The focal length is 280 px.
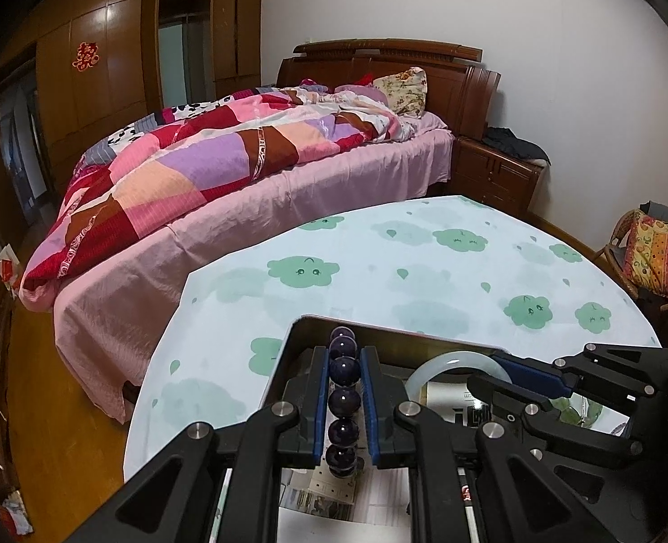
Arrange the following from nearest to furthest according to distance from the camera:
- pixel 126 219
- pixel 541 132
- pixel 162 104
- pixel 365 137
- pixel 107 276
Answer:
pixel 107 276 < pixel 126 219 < pixel 365 137 < pixel 541 132 < pixel 162 104

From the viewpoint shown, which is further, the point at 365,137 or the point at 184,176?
the point at 365,137

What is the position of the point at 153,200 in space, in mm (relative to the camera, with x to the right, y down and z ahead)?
(-449, -180, 569)

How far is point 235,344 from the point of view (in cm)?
19.7

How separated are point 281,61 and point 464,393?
3349 millimetres

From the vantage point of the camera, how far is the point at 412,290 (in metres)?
0.25

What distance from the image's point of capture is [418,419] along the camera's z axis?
0.07 metres

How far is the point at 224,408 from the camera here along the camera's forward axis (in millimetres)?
158

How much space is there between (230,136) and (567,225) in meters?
1.92

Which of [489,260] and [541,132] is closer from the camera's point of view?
[489,260]

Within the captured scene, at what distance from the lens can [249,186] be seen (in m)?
0.75

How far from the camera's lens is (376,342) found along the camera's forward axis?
0.567 ft

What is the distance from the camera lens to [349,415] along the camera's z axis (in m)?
0.10

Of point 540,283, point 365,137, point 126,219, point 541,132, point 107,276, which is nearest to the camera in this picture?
point 540,283

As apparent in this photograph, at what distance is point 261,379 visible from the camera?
177mm

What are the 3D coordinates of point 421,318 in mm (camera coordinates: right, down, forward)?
(75, 40, 225)

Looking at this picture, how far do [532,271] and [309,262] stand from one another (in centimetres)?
26.0

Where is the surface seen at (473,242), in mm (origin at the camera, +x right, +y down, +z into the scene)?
(167, -36, 302)

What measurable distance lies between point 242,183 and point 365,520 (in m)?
0.79

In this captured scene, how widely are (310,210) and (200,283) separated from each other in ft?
2.09

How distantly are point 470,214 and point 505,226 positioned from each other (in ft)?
0.18

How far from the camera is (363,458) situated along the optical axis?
0.14 meters

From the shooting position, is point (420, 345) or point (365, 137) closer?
point (420, 345)
